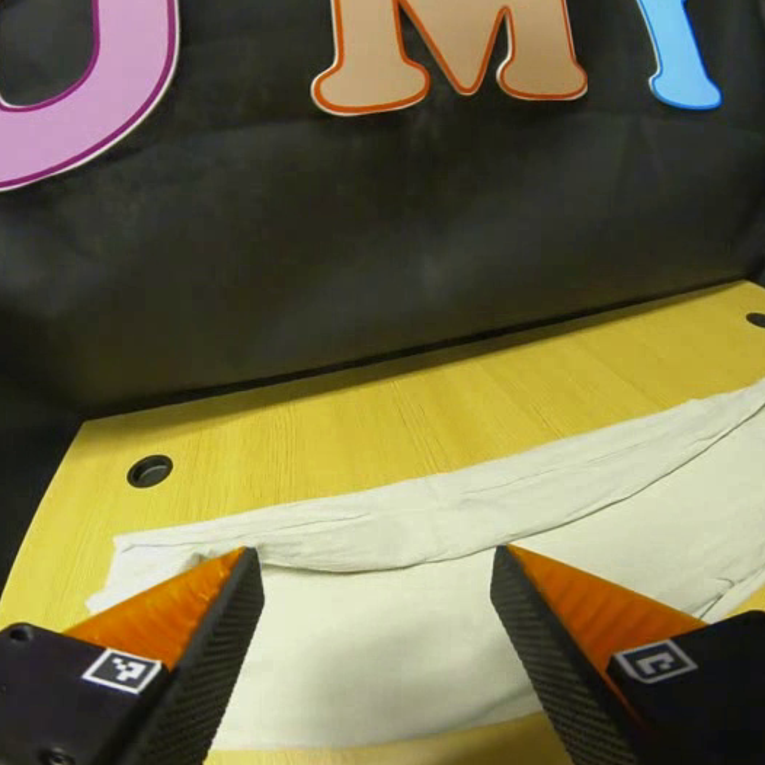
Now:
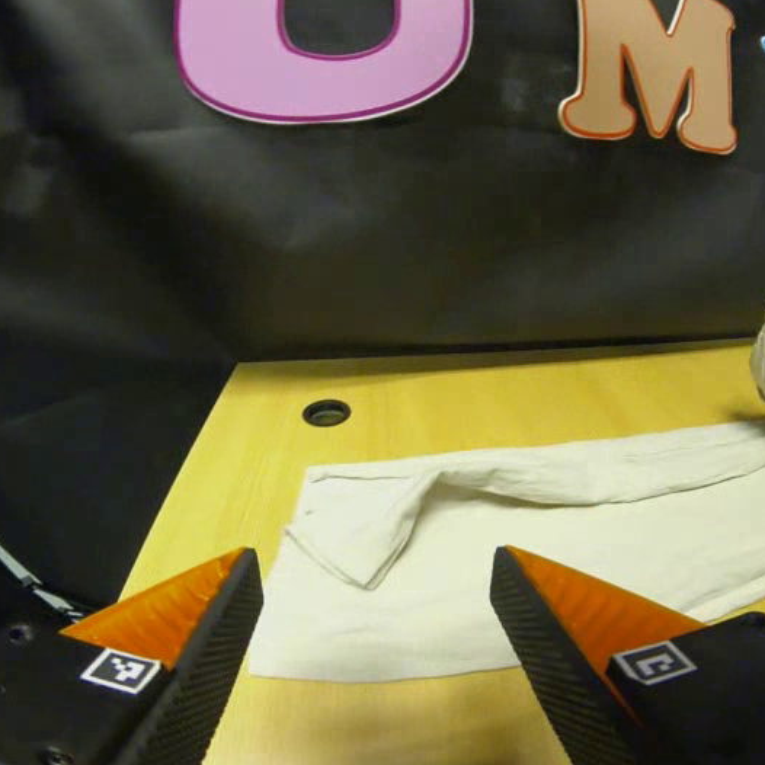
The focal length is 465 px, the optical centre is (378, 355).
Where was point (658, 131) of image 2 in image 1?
[467, 87]
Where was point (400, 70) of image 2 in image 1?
[110, 97]
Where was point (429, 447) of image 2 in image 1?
[243, 502]
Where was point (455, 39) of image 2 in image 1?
[161, 45]
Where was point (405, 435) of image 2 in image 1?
[220, 490]
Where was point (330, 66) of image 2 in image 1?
[40, 114]
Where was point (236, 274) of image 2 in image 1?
[29, 344]
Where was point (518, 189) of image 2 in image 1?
[290, 193]
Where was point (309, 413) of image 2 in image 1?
[134, 473]
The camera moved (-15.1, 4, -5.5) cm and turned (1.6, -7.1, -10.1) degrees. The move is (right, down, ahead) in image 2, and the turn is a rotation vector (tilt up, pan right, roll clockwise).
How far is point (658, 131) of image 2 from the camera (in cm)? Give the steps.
Same point in image 1: (467, 87)
Lens distortion: too large to triangulate
Depth by eye ~ 42.1 cm
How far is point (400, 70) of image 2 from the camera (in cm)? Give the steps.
Same point in image 1: (110, 97)
Lens distortion: too large to triangulate
Depth by eye ~ 35.4 cm
